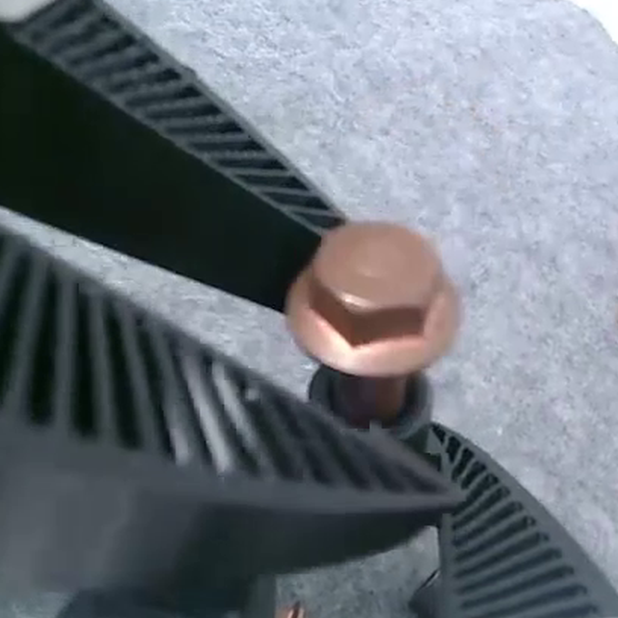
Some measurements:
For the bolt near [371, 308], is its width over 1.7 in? No
